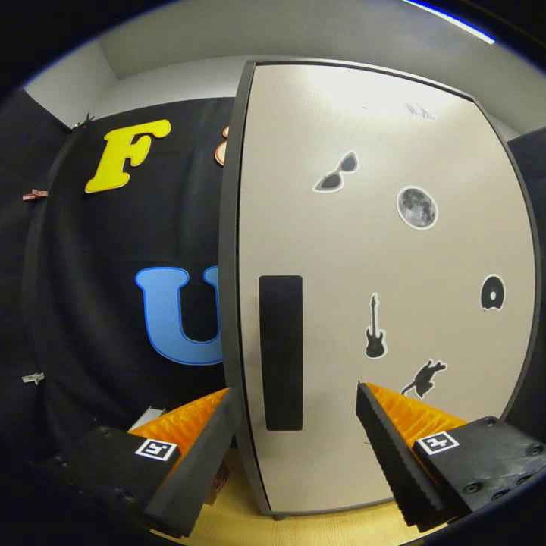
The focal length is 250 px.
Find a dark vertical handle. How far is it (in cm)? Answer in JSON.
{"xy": [280, 353], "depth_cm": 20.5}
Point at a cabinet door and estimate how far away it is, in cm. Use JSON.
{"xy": [381, 303], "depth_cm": 21.1}
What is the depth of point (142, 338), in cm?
63.8
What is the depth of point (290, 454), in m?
0.207
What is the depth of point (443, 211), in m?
0.216
